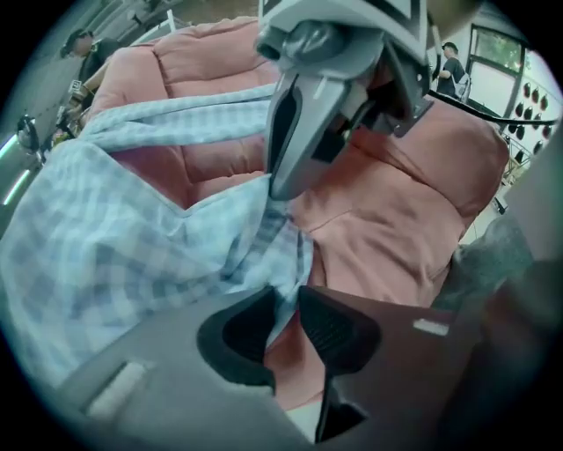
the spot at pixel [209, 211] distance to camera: 10.9 centimeters
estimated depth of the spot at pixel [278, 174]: 10.1 centimeters
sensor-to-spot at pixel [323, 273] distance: 14.9 centimeters
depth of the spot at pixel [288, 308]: 10.0 centimeters
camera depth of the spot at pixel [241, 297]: 7.4 centimeters
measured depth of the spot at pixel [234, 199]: 10.6 centimeters
